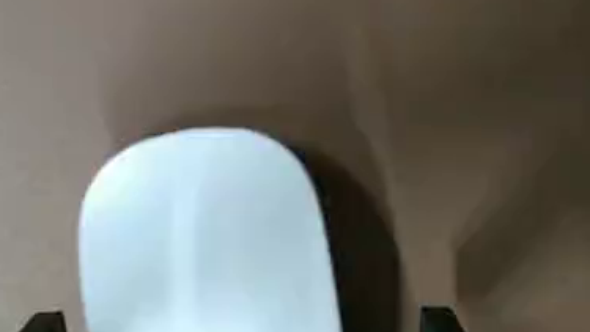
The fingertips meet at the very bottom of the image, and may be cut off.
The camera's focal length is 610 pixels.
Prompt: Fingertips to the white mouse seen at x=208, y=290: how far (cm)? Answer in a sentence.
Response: The gap from the gripper tips to the white mouse seen at x=208, y=290 is around 2.4 cm.

